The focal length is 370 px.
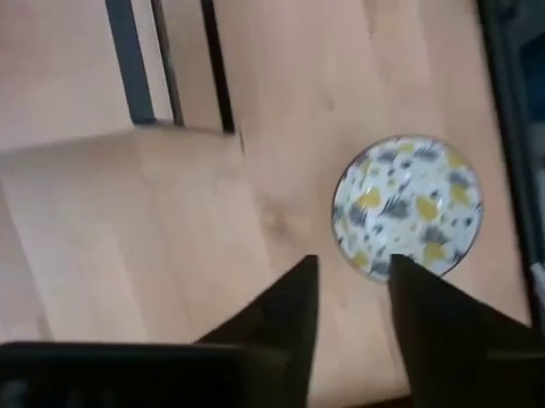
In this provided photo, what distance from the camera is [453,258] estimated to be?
0.291 metres

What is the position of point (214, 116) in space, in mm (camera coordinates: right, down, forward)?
(-54, -83, 354)

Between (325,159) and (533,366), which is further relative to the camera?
(325,159)

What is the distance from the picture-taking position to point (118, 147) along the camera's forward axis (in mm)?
368

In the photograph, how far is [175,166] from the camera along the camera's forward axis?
14.30 inches

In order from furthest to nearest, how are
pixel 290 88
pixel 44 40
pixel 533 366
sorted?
pixel 290 88 > pixel 44 40 > pixel 533 366

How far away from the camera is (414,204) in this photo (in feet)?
1.081

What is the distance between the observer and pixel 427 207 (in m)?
0.325

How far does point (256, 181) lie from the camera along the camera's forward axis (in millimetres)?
356

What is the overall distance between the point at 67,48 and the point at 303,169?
0.205m

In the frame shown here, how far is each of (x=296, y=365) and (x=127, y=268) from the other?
343 mm

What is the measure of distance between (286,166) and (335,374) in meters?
0.217

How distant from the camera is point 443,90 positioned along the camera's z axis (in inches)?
13.18

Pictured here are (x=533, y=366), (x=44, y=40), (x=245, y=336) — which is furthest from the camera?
(x=44, y=40)

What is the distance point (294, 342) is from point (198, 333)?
33.9 cm

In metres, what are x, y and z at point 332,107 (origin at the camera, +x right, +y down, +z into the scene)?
(0.057, -0.091, 0.343)

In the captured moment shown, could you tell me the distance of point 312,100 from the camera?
34.4cm

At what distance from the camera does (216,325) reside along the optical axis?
0.375 m

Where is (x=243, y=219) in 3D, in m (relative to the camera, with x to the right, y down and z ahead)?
(-0.027, 0.015, 0.361)

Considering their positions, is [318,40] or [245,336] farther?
[318,40]

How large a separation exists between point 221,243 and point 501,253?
0.278m

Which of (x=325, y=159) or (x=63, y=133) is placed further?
(x=325, y=159)

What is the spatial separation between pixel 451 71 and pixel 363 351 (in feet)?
0.943
